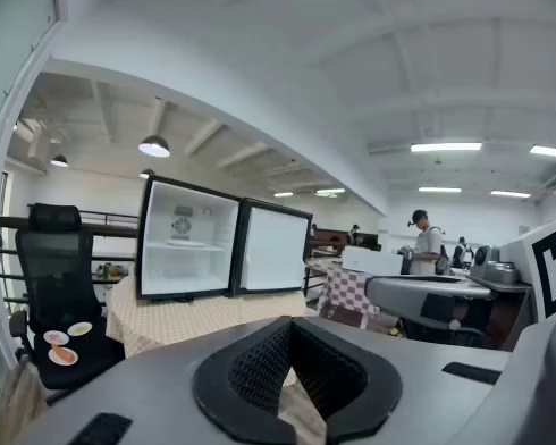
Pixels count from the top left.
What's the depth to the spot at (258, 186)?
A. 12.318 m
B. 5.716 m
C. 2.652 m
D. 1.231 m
B
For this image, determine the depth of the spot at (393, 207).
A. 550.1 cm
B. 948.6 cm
A
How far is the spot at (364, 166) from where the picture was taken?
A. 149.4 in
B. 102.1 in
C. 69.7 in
A
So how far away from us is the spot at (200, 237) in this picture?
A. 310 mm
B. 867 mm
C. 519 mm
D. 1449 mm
B
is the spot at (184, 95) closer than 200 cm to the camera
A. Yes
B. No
A
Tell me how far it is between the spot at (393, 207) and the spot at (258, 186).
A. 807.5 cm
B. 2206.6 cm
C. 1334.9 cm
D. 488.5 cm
D
